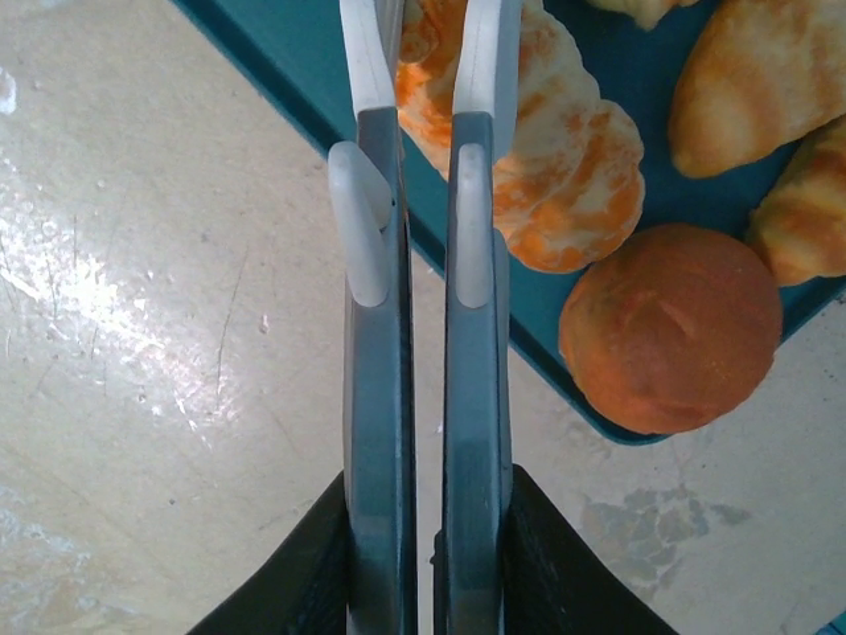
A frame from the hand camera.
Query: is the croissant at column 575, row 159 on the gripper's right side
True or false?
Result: true
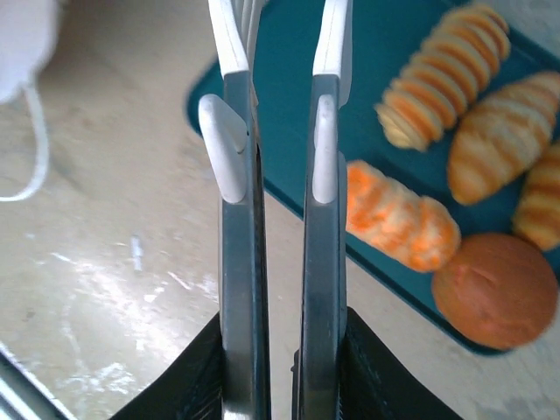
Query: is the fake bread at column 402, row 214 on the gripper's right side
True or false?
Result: true
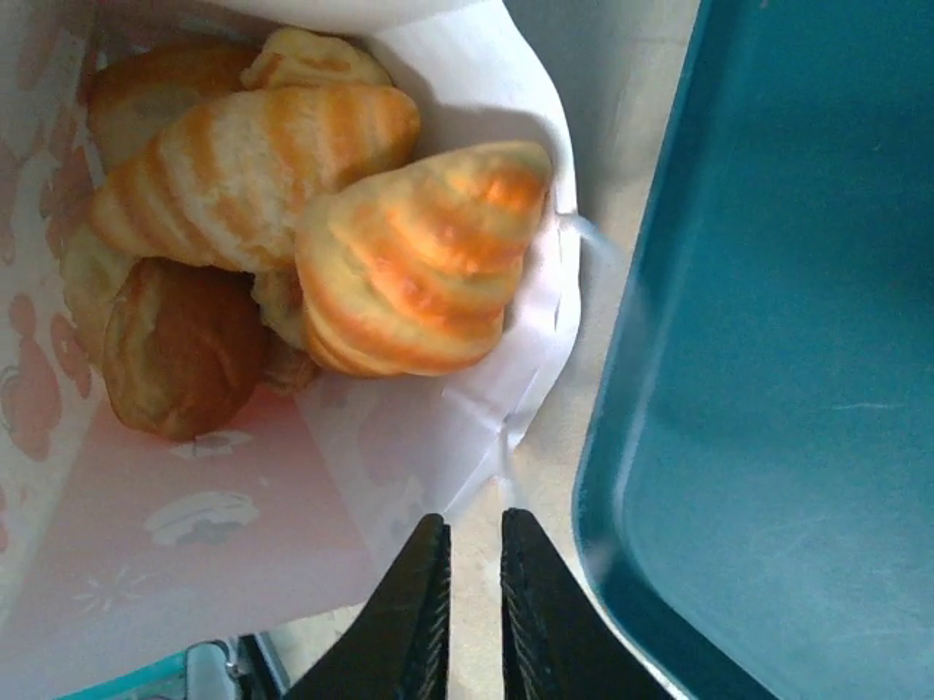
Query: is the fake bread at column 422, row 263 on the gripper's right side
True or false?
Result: false
